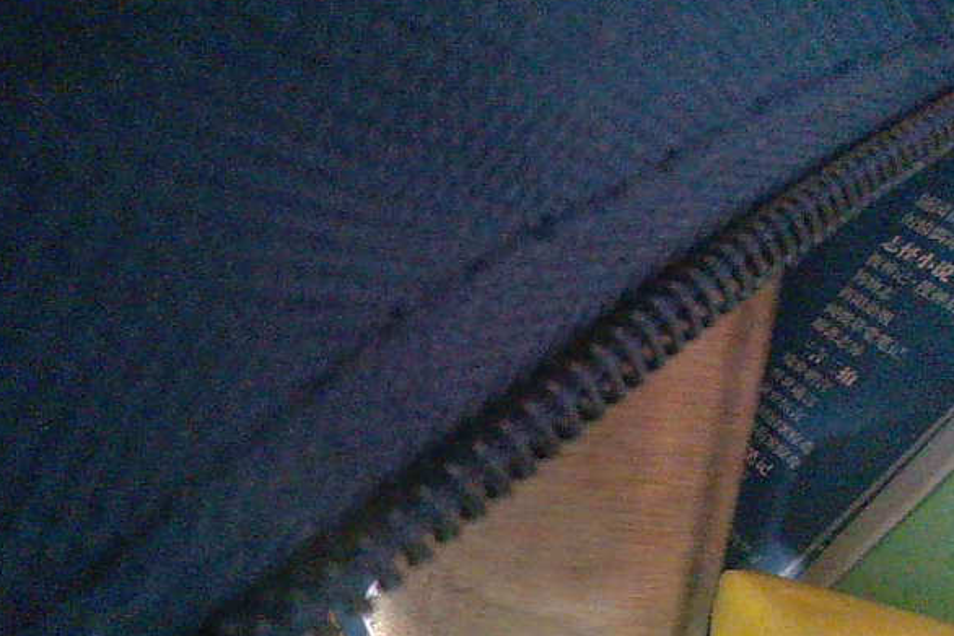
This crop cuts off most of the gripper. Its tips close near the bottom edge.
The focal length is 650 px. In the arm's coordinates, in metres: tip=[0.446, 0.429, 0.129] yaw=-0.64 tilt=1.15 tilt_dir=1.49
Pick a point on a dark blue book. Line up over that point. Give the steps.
Dark blue book: pixel (891, 350)
Where the gripper would land: (501, 611)
Gap right in the picture ≈ 0.051 m
Gap up in the picture ≈ 0.034 m
Picture right, in the arm's axes = (cos(yaw), sin(yaw)) = (cos(-0.64), sin(-0.64)) = (0.802, -0.597)
Picture up, in the arm's axes = (-sin(yaw), cos(yaw)) = (0.597, 0.802)
Move = gap right · picture right + gap up · picture up = 0.051 · (0.802, -0.597) + 0.034 · (0.597, 0.802) = (0.061, -0.003) m
New position = tip + move = (0.446, 0.429) + (0.061, -0.003) = (0.507, 0.426) m
Length of the move = √(0.061² + (-0.003)²) = 0.061 m
Lined up already (within 0.02 m)? 0.061 ≥ 0.02, so no
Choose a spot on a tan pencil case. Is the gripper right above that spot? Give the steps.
Tan pencil case: pixel (590, 529)
Where the gripper would land: (501, 611)
Gap right in the picture ≈ 0.015 m
Gap up in the picture ≈ 0.010 m
Picture right, in the arm's axes = (cos(yaw), sin(yaw)) = (cos(-0.64), sin(-0.64)) = (0.802, -0.597)
Picture up, in the arm's axes = (-sin(yaw), cos(yaw)) = (0.597, 0.802)
Move = gap right · picture right + gap up · picture up = 0.015 · (0.802, -0.597) + 0.010 · (0.597, 0.802) = (0.018, -0.001) m
New position = tip + move = (0.446, 0.429) + (0.018, -0.001) = (0.464, 0.428) m
Length of the move = √(0.018² + (-0.001)²) = 0.018 m
Lined up (within 0.02 m)? 0.018 < 0.02, so yes
